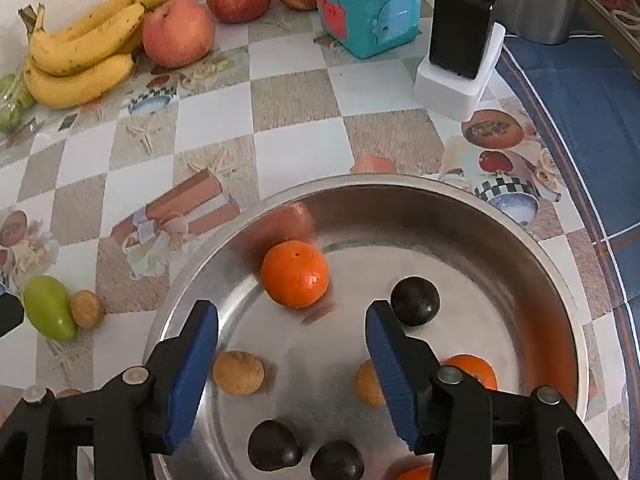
Prompt: For a robot that picked up the dark fruit @ (416, 299), which way would it carry it to reach the orange @ (295, 268), left or right in the frame?
Response: left

Prompt: If the orange @ (295, 268) stays put, which way does the green mango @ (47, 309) go to reach it, right or left?
Response: right

Prompt: If the steel bowl @ (381, 229) were picked up and set down at the green mango, which way would it have moved across the image: left or right?
Response: left

Prompt: Is the orange @ (295, 268) less than 3.1 in wide from edge to edge?
Response: yes

Prompt: To reach the green mango, which vertical direction in the picture must the steel bowl @ (381, 229) travel?
Response: down

